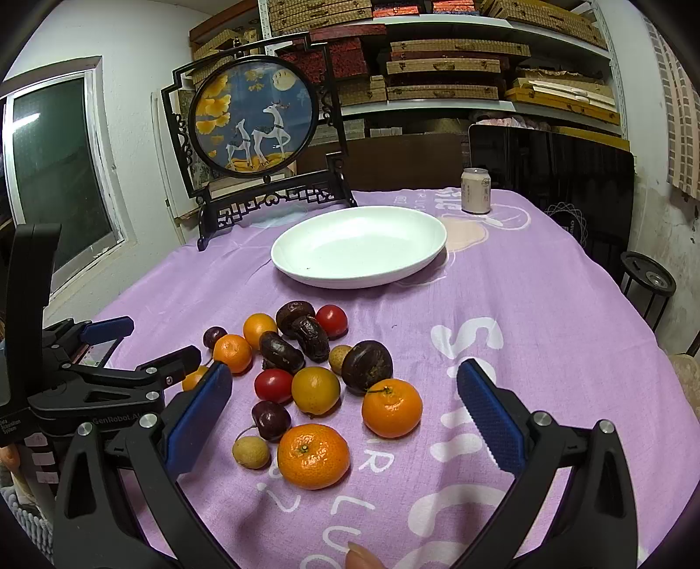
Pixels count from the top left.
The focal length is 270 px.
Q1. How much more distant than the spot at (226, 310) is the spot at (344, 98)? [mm] Answer in JSON.
A1. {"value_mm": 733}

Q2. Estimate how far from the lens the spot at (424, 405) is. [mm] Answer in JSON.
A2. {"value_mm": 181}

Q3. camera distance: the spot at (229, 339) less than the spot at (479, 477)? Answer in JSON.
A3. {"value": false}

Q4. How far away does the spot at (402, 477) sit from the point where this was shot? [mm] Answer in JSON.
A4. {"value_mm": 136}

Q5. What's the range from the camera to the spot at (359, 373)? [mm] Answer in JSON.
A5. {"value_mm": 188}

